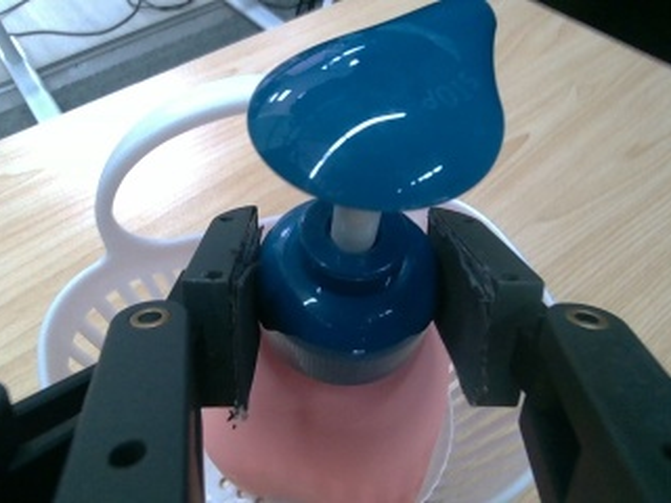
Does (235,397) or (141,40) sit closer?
(235,397)

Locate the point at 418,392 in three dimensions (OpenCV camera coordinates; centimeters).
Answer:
(1.7, 3.0, 9.6)

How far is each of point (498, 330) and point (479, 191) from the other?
0.22 meters

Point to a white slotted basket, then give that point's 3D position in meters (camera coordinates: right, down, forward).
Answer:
[84,315], at (-0.075, 0.019, 0.133)

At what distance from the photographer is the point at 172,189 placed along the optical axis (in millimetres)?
276

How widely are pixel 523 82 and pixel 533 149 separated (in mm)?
73

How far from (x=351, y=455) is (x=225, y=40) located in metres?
1.65

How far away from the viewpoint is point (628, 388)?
59 millimetres

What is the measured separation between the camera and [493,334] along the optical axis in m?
0.08

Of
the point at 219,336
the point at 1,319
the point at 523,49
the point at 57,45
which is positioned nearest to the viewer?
the point at 219,336

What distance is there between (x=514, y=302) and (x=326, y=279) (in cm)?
3.2

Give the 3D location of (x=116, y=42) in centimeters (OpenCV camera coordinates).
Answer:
(-73.6, -70.0, 148.6)

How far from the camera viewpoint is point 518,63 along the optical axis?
1.182 ft

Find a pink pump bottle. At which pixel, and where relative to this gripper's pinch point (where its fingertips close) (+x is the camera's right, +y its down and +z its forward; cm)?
[332, 424], offset (-0.5, 3.2, -2.2)

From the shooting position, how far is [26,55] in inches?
56.42

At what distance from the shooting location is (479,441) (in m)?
0.20

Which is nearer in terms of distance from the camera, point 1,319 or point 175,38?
point 1,319

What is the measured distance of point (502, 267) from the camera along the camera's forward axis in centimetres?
8.2

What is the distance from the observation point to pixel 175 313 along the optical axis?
0.07 m
